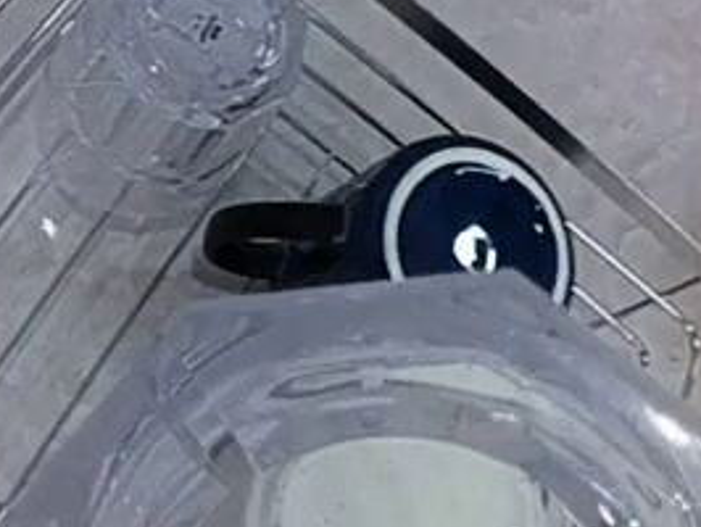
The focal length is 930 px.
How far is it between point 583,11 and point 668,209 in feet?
0.396

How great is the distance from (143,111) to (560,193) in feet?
0.837

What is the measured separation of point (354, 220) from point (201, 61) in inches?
2.71

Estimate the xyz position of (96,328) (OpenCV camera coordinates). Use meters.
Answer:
(-0.099, 0.026, 0.354)

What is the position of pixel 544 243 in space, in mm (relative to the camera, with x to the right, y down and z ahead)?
(66, -6, 312)

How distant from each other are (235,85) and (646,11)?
33.7 centimetres

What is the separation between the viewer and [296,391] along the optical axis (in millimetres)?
84

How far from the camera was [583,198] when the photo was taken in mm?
469

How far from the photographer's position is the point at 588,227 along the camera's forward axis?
1.527 ft

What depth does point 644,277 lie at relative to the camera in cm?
47.4

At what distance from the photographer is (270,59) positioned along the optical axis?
0.283 m

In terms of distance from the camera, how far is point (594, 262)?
1.518 feet

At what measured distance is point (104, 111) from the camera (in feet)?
0.939

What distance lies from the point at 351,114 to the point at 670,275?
0.647ft

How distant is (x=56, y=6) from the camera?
14.66 inches

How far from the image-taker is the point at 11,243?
0.347 m

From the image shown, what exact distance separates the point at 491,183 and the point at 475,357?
0.751 feet

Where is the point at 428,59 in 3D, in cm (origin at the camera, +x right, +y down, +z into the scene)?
(3.8, -9.9, 44.6)
